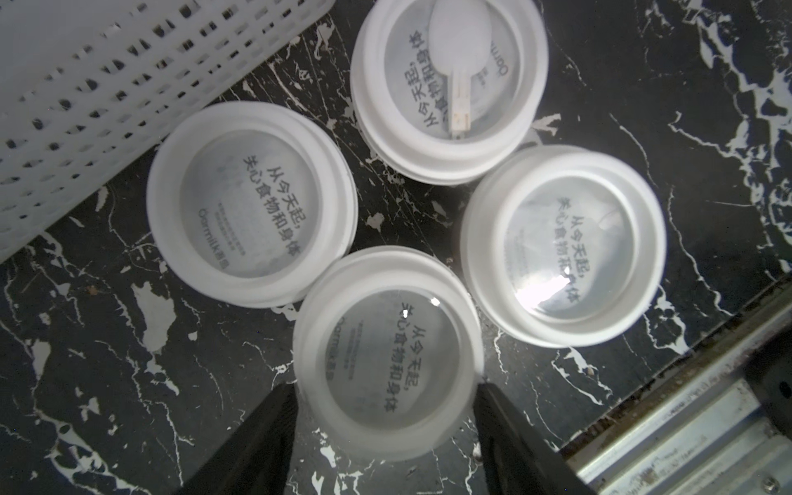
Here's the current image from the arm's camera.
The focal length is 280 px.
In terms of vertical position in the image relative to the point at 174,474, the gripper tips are further up.
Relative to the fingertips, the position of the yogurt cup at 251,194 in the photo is higher.
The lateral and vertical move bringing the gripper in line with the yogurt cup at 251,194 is 2.0 in left and 2.2 in up.
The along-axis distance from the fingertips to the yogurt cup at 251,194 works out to 1.6 in.
